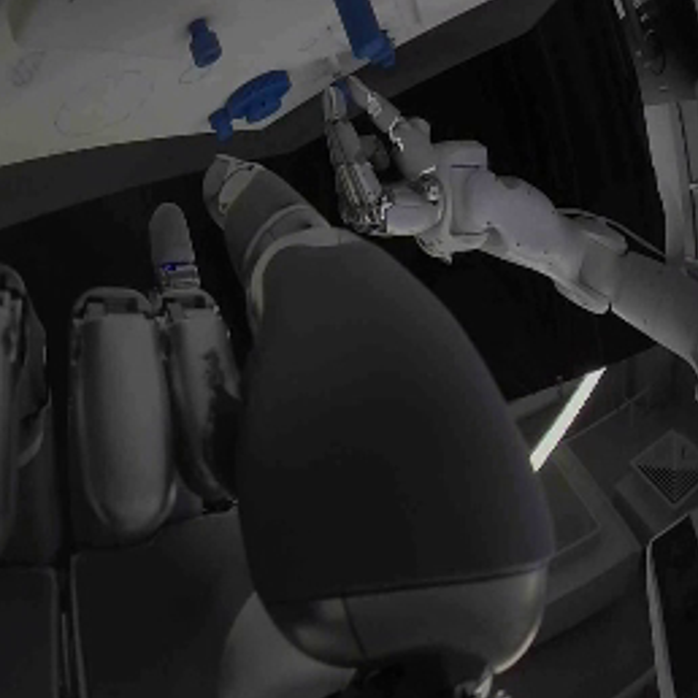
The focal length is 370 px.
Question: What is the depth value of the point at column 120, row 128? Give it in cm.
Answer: 19.4 cm

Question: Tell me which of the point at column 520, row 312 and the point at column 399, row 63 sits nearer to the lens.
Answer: the point at column 399, row 63

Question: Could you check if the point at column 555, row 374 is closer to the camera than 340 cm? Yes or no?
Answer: yes

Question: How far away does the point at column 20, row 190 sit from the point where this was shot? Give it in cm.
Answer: 18.2 cm

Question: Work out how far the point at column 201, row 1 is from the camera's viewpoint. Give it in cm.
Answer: 10.6 cm

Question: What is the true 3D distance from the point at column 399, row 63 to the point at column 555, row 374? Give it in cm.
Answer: 146.9 cm

